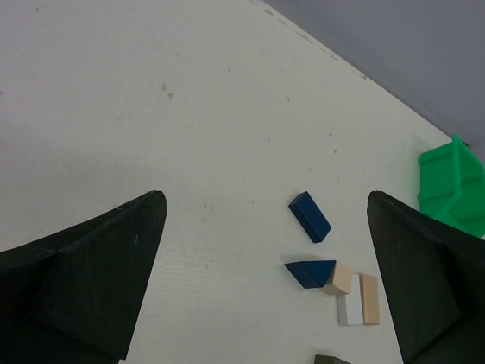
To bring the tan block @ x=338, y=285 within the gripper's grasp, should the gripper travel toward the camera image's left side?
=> No.
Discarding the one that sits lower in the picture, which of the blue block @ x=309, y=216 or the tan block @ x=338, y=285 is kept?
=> The blue block.
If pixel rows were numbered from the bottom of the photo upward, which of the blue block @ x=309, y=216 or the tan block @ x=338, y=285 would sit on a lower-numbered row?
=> The tan block.
